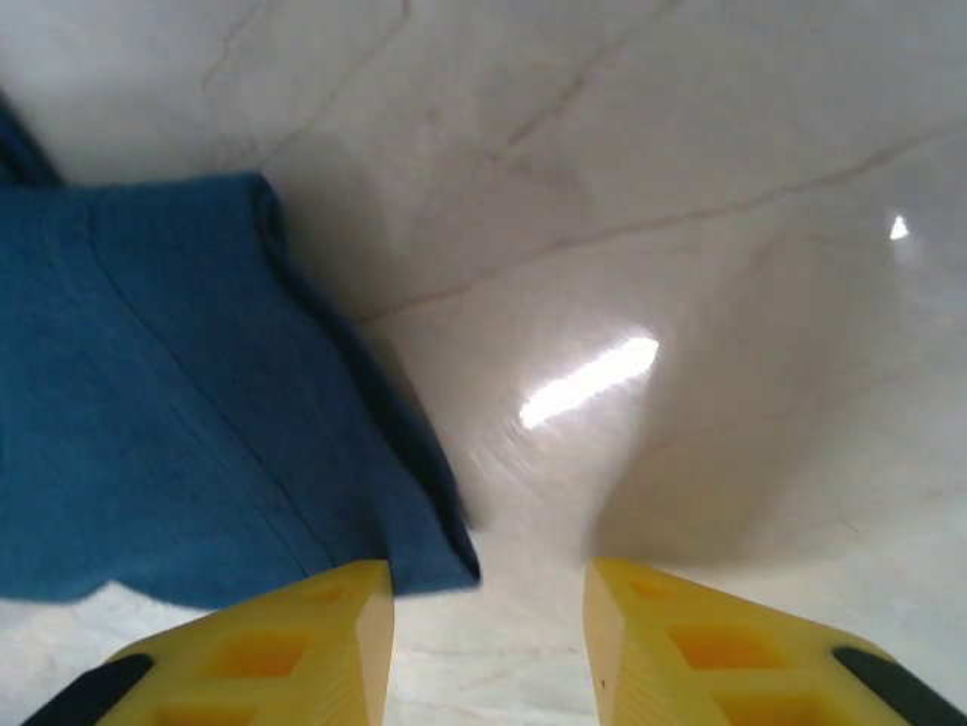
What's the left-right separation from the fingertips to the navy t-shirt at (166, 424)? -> 1.8 in left or so.
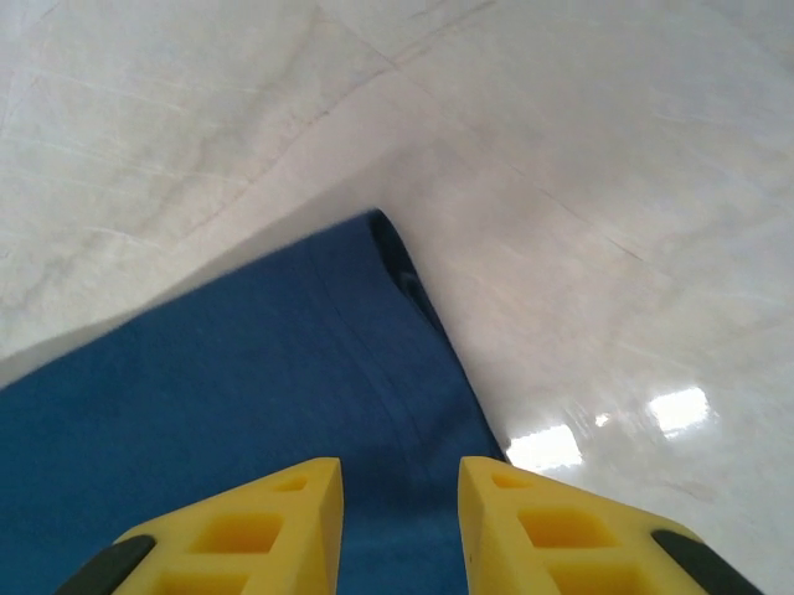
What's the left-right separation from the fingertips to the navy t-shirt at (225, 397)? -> 2.3 in left or so.
